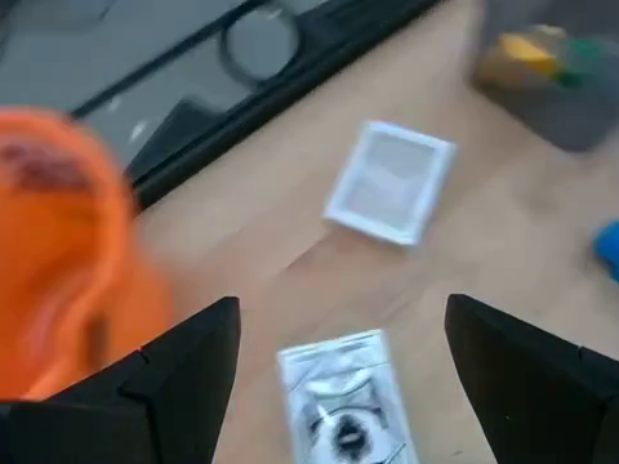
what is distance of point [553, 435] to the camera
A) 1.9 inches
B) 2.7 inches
B) 2.7 inches
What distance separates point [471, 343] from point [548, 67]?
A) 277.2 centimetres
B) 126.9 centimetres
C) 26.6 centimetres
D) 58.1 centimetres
C) 26.6 centimetres
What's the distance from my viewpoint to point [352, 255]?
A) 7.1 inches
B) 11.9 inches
B) 11.9 inches
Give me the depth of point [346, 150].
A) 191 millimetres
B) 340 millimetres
B) 340 millimetres
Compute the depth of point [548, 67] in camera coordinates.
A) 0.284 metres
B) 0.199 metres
A) 0.284 metres
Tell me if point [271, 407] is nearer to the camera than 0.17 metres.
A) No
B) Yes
A) No
